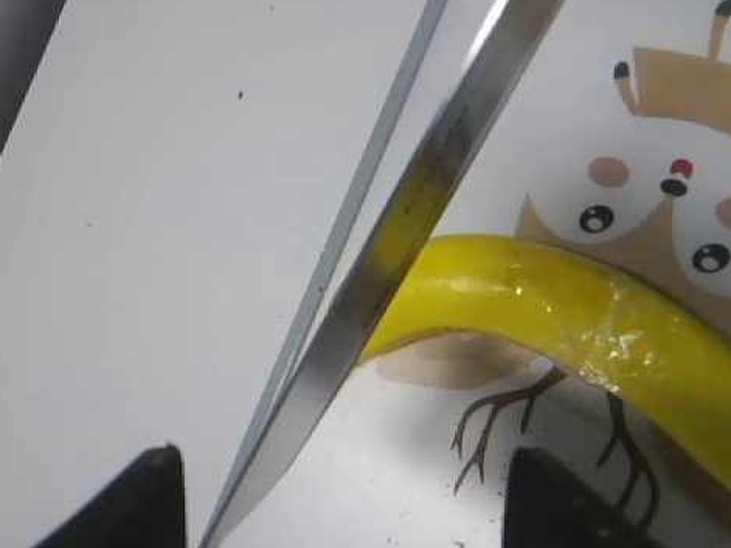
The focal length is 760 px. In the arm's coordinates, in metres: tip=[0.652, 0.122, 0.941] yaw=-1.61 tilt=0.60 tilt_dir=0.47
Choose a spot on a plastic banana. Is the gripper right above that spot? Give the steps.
Plastic banana: pixel (561, 303)
Going straight down, the gripper lands at: (479, 462)
Gap right in the image ≈ 0.030 m
Gap up in the image ≈ 0.051 m
Image right, in the arm's axes = (cos(yaw), sin(yaw)) = (cos(-1.61), sin(-1.61)) = (-0.039, -0.999)
Image up, in the arm's axes = (-sin(yaw), cos(yaw)) = (0.999, -0.039)
Move = gap right × image right + gap up × image up = 0.030 × (-0.039, -0.999) + 0.051 × (0.999, -0.039) = (0.050, -0.032) m
Goal = tip + move = (0.652, 0.122) + (0.050, -0.032) = (0.702, 0.090) m
Distance to move = √(0.050² + (-0.032)²) = 0.059 m
Lined up (within 0.02 m)? 0.059 ≥ 0.02, so no
